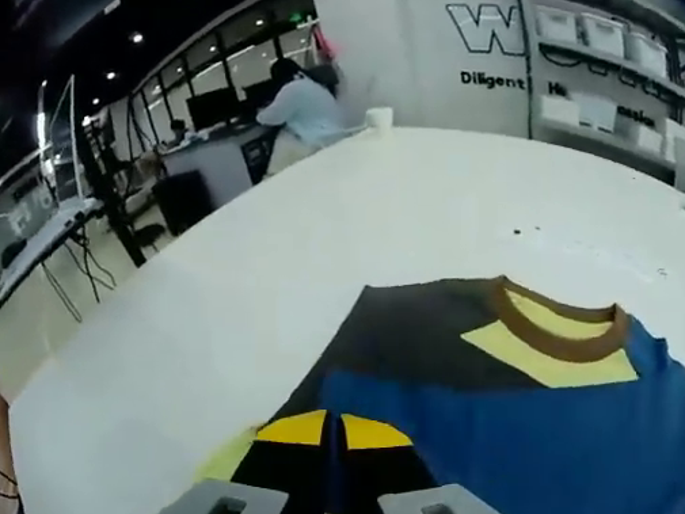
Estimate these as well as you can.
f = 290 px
nearer the camera, the white counter at [326, 228] or the spot at pixel [442, 109] = white counter at [326, 228]
closer one (the spot at pixel [531, 182], the spot at pixel [307, 129]) = spot at pixel [531, 182]
the spot at pixel [461, 190] depth value (feet) = 1.3
the spot at pixel [422, 69] depth estimate (feet) = 6.4
direct distance the white counter at [326, 228]–the spot at pixel [239, 91] (feet) = 13.4
